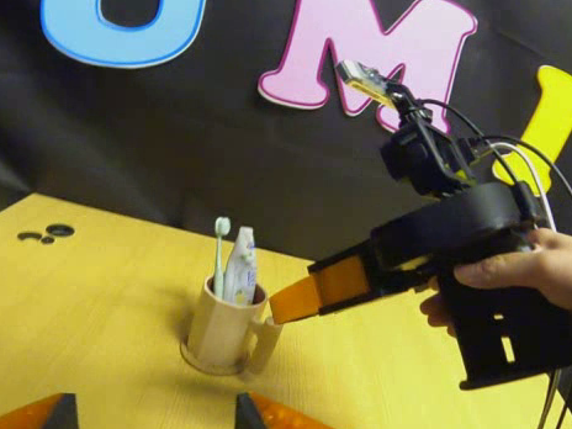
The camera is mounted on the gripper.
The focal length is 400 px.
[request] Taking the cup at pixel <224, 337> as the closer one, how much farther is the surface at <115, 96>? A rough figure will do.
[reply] approximately 7 in
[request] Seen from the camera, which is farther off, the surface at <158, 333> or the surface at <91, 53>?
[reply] the surface at <91, 53>
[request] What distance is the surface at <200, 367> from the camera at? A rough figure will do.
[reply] approximately 17 in
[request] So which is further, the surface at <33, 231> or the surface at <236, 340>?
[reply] the surface at <33, 231>
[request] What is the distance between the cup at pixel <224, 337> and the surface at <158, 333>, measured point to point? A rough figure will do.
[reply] approximately 4 in
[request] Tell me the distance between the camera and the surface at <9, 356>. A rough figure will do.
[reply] approximately 13 in
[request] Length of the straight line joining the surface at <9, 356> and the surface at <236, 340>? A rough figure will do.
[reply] approximately 10 in
